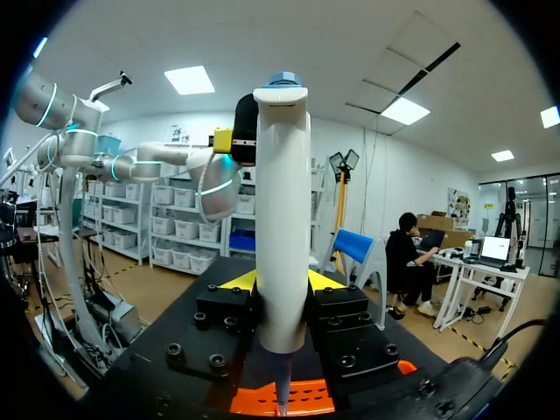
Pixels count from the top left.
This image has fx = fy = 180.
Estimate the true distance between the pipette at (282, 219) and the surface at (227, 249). Measured point to point, the pipette at (282, 219) and the surface at (227, 249) are 2.29 m apart.
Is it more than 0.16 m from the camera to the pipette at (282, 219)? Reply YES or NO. NO
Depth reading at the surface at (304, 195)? The camera sees the surface at (304, 195) at a depth of 0.07 m.
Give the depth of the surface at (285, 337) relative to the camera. The camera is separated from the surface at (285, 337) by 0.07 m.
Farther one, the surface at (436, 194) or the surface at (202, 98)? Out of the surface at (436, 194) and the surface at (202, 98), the one further from the camera is the surface at (436, 194).
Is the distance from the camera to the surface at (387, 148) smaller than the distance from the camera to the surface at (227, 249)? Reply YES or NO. NO
